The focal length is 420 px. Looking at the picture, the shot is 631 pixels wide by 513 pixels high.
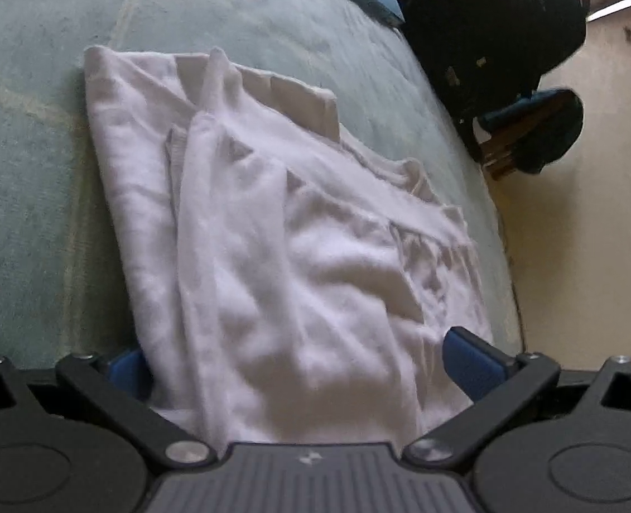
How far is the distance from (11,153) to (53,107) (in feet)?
0.090

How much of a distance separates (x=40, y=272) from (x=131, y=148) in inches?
2.19

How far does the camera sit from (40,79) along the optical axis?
0.119m

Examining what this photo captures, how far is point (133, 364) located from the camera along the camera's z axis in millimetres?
108

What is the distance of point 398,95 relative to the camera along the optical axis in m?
0.486

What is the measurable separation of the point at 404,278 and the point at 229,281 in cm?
14.7

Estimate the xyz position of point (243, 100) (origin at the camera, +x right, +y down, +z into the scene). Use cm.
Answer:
(-3.7, -7.9, 19.9)

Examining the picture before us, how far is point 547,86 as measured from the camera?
1660 mm

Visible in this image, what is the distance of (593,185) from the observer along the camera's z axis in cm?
151.9

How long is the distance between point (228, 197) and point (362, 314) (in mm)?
101

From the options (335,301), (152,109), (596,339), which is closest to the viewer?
(152,109)

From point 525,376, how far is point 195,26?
0.234 metres

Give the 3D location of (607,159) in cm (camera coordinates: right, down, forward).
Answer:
(129.9, -40.9, 148.4)

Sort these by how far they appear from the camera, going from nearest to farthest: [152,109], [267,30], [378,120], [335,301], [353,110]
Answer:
[152,109] → [335,301] → [267,30] → [353,110] → [378,120]

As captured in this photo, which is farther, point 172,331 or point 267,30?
point 267,30

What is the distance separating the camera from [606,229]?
1.470m

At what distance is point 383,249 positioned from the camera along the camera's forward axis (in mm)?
262

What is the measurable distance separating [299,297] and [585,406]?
138mm

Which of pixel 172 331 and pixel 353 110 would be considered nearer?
pixel 172 331

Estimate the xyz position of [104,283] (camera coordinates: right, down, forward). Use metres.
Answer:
(-0.069, 0.010, 0.125)

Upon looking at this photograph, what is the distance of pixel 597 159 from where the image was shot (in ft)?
4.965

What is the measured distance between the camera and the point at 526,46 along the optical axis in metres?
0.711
